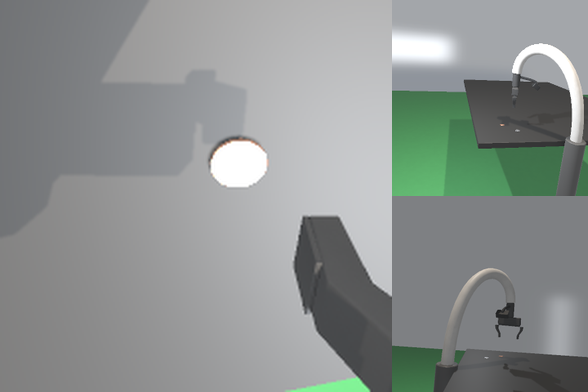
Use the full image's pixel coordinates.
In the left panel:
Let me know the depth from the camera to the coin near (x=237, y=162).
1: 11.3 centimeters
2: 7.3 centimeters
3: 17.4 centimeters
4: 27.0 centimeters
4
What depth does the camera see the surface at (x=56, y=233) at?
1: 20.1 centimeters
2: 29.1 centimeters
2
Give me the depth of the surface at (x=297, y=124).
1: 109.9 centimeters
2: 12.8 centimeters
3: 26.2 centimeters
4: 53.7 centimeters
3
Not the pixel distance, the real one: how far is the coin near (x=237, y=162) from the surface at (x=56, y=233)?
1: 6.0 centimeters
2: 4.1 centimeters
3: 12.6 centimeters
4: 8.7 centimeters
4
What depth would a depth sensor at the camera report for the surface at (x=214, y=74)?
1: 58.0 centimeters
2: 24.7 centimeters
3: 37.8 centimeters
2
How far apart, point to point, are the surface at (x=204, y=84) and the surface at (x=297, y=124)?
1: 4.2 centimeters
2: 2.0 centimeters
1
